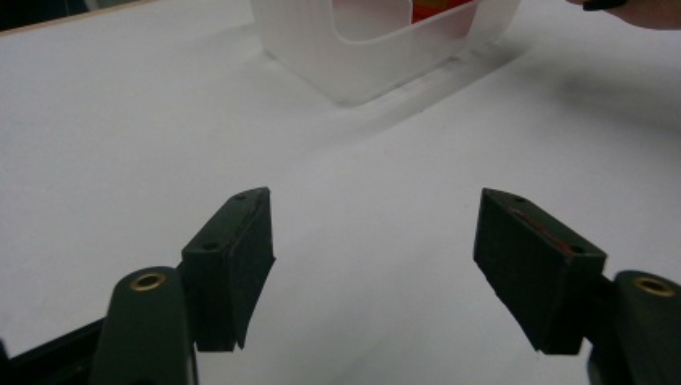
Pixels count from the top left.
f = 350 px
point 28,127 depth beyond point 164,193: 3.7 centimetres.
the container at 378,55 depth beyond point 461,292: 7.0 centimetres.
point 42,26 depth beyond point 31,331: 19.0 centimetres.
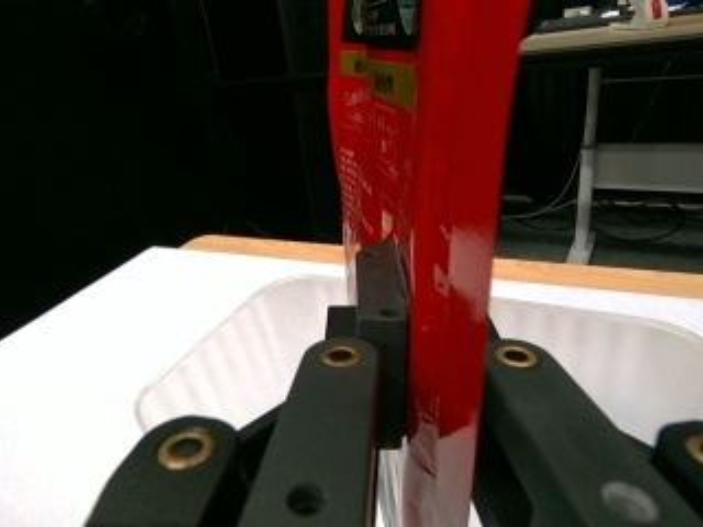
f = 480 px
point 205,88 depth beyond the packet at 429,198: 136.0 centimetres.
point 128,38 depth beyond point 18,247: 20.8 centimetres.
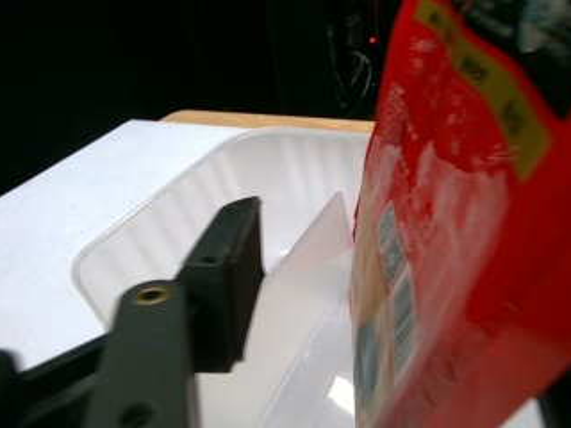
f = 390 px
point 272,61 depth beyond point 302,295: 122.7 centimetres.
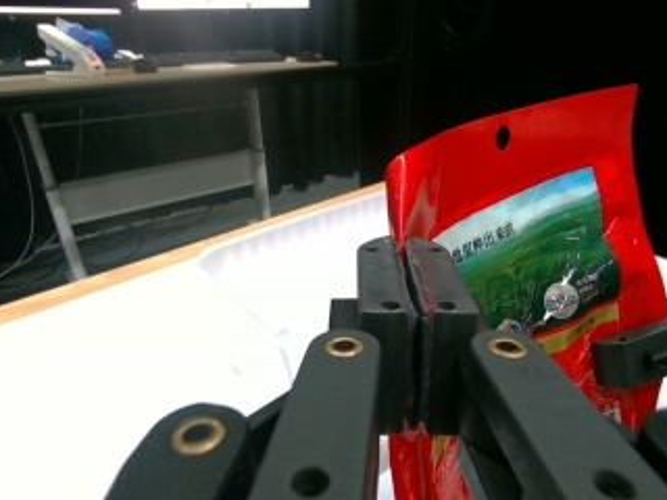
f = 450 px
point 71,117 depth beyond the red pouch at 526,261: 147.4 centimetres.
